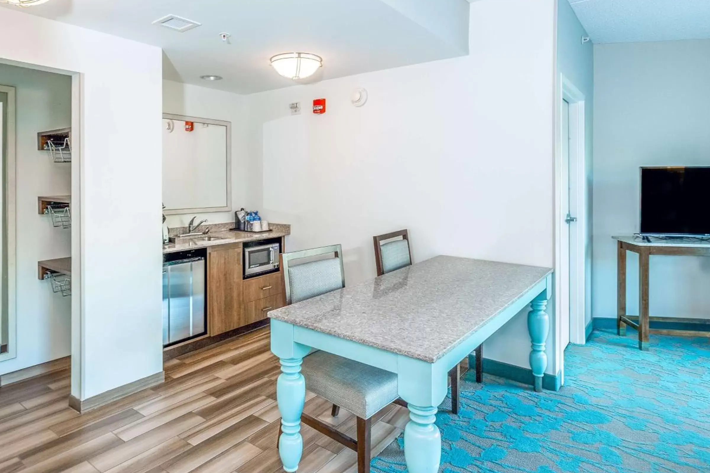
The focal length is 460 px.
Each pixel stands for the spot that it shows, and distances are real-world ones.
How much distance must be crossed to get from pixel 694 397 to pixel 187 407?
3013mm

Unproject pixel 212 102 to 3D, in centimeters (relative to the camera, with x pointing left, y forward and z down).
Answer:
(130, 429, -123)

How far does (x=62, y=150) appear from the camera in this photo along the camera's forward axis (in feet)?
10.1

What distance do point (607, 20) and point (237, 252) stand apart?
3.32 m

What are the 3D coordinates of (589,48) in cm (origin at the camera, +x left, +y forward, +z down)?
(-196, 389, -157)

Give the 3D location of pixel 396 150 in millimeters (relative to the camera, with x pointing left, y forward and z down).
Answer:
(-314, 3489, -647)

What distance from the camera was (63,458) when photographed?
2.15 m

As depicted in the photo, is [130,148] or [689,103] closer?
[130,148]

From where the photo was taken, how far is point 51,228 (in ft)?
10.6

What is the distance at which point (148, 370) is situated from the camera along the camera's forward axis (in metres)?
2.95

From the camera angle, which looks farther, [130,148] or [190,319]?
[190,319]

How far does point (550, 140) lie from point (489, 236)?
0.70 metres

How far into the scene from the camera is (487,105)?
3.03 meters

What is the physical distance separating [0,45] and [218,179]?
219 cm

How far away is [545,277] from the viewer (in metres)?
2.60

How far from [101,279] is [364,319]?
176cm

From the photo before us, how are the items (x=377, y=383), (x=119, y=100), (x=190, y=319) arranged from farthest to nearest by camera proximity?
(x=190, y=319), (x=119, y=100), (x=377, y=383)

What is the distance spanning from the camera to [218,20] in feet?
8.19

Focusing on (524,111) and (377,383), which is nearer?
(377,383)

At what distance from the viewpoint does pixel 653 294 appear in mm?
4076

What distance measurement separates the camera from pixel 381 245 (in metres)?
2.89

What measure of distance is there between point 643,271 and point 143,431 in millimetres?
3578

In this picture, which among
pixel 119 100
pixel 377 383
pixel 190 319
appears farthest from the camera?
pixel 190 319
